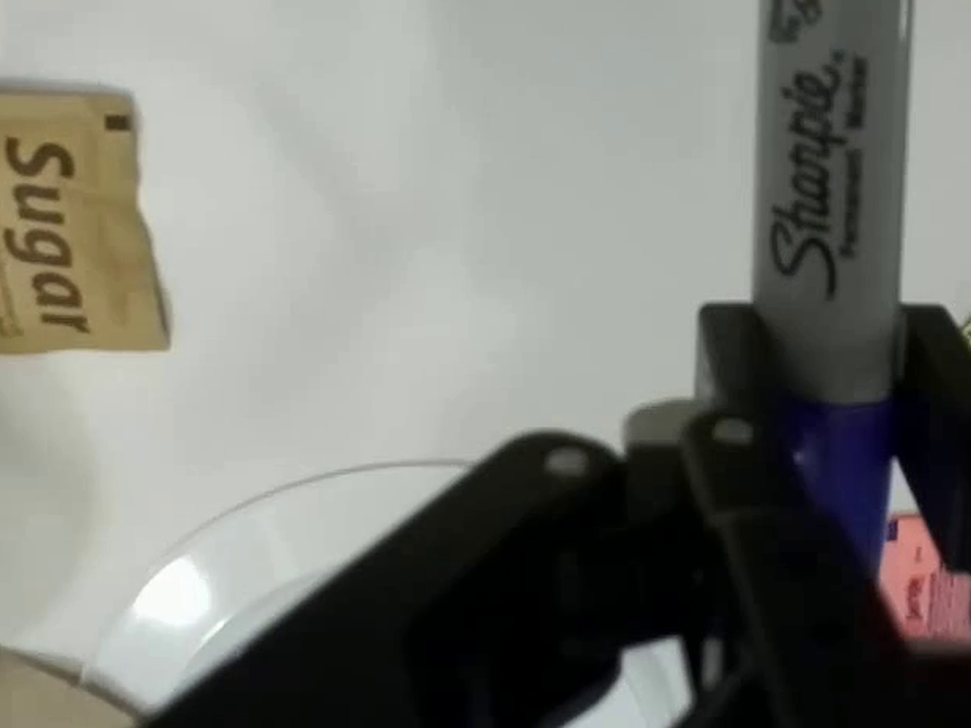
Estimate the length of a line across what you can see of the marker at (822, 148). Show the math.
True size: about 1.9 cm
Opposite edges: (759, 147), (905, 151)
Apparent size = sqrt((905 - 759)^2 + (151 - 147)^2) = 146 px
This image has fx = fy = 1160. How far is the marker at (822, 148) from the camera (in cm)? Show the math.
Distance = focal length * true size / apparent size = 1160 * 1.9 / 146 = 15.1 cm
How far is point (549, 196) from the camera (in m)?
0.271
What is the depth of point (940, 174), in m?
0.286
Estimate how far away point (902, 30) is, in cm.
15.1
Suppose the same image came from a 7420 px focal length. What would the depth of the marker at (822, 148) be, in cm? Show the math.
Distance = focal length * true size / apparent size = 7420 * 1.9 / 146 = 96.6 cm
